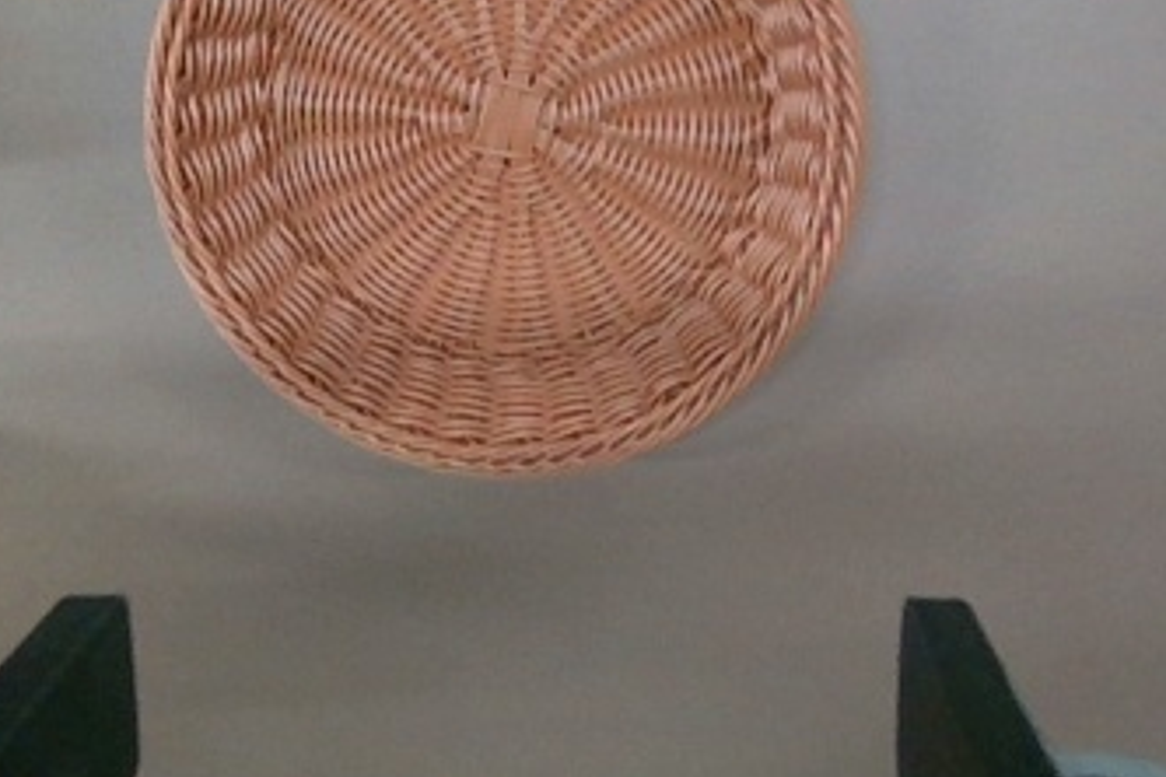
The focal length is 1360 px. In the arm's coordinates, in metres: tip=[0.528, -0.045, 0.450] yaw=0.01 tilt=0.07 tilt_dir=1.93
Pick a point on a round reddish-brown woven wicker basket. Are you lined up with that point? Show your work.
Round reddish-brown woven wicker basket: pixel (505, 113)
Spot straight below the gripper: (619, 205)
Error right in the image: about -0.049 m
Error up in the image: about 0.041 m
Image right, in the arm's axes = (cos(yaw), sin(yaw)) = (cos(0.01), sin(0.01)) = (1.000, 0.010)
Image up, in the arm's axes = (-sin(yaw), cos(yaw)) = (-0.010, 1.000)
Move = error right * image right + error up * image up = -0.049 * (1.000, 0.010) + 0.041 * (-0.010, 1.000) = (-0.049, 0.041) m
New position = tip + move = (0.528, -0.045) + (-0.049, 0.041) = (0.479, -0.004) m
Distance to move = sqrt((-0.049)^2 + 0.041^2) = 0.064 m
Lined up (within 0.02 m)? 0.064 >= 0.02, so no
